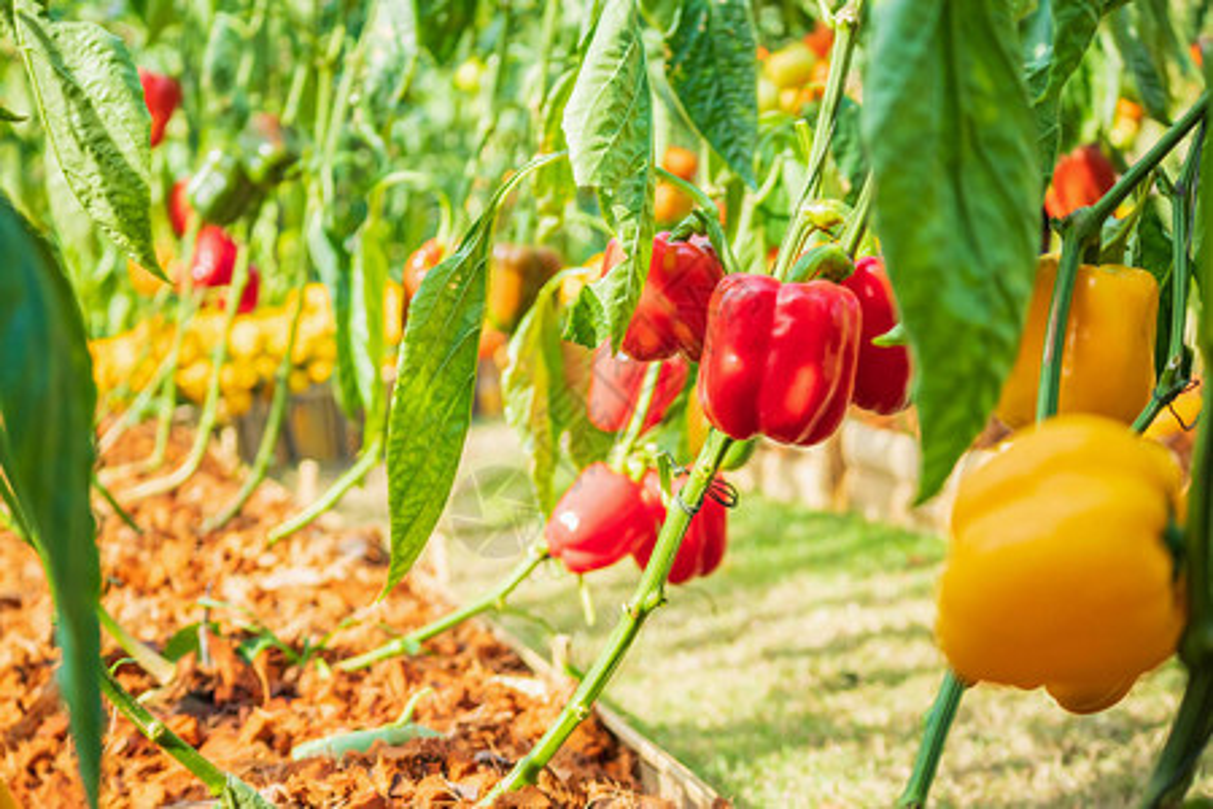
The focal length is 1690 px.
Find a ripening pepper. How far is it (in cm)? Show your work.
Position in the image: (1063, 564)
Endpoints: (1033, 686), (1098, 416)
Apparent size = √((1098 − 1033)² + (686 − 416)²) = 278 px
Physical size ≈ 9.5 cm
Distance from the camera = focal length × physical size / apparent size = 1690 × 9.5 / 278 = 57.8 cm
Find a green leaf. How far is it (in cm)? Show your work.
Position in the image: (440, 384)
Endpoints: (381, 594), (521, 168)
Apparent size = √((521 − 381)² + (594 − 168)²) = 448 px
Physical size ≈ 20.6 cm
Distance from the camera = focal length × physical size / apparent size = 1690 × 20.6 / 448 = 77.7 cm
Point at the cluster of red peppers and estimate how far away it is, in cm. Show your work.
Position in the image: (737, 386)
Endpoints: (548, 537), (880, 260)
Apparent size = √((880 − 548)² + (537 − 260)²) = 432 px
Physical size ≈ 19.6 cm
Distance from the camera = focal length × physical size / apparent size = 1690 × 19.6 / 432 = 76.7 cm
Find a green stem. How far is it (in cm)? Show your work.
Position in the image: (626, 624)
Endpoints: (491, 804), (729, 438)
Apparent size = √((729 − 491)² + (804 − 438)²) = 437 px
Physical size ≈ 20.3 cm
Distance from the camera = focal length × physical size / apparent size = 1690 × 20.3 / 437 = 78.5 cm
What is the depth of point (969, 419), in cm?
55.5
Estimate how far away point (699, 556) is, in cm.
102.7
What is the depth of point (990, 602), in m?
0.589
